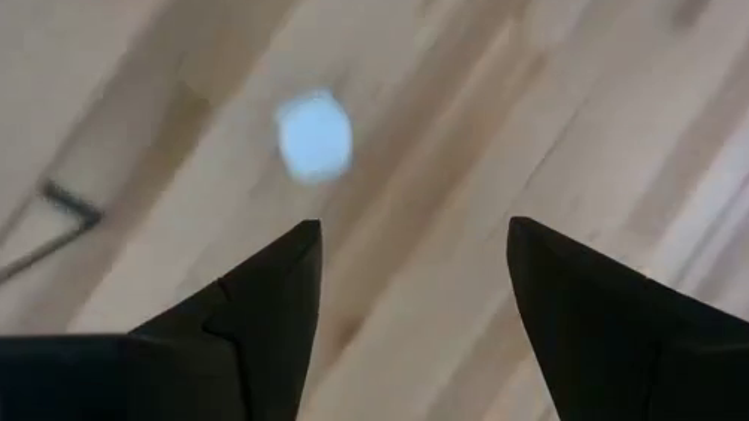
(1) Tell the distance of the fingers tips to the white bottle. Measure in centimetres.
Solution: 16.3
